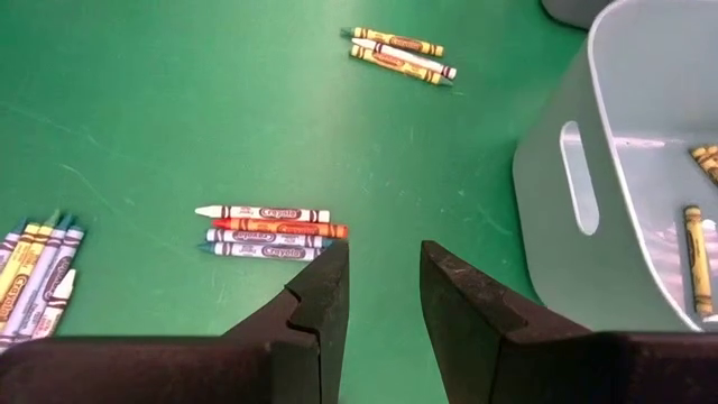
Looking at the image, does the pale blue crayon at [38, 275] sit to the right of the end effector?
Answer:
No.
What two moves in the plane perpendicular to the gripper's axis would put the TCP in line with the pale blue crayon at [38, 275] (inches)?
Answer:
Left: 8.3in and down: 2.7in.
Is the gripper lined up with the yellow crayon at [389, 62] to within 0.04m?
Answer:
No.
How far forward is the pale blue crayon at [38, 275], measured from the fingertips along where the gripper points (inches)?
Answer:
About 3.9in.
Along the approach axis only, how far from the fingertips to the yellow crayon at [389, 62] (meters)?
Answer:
About 0.234m.
